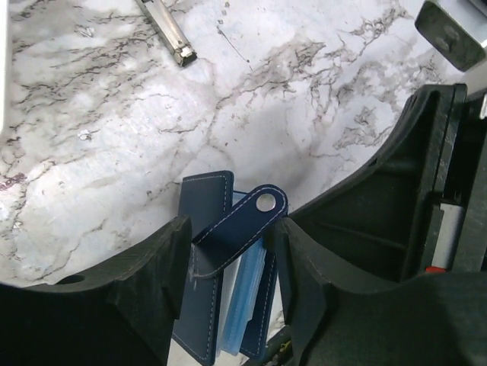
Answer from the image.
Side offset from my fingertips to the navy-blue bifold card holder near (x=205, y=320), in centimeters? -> About 1.4 centimeters to the left, I think.
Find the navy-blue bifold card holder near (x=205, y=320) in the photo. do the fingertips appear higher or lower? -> The fingertips are higher in the photo.
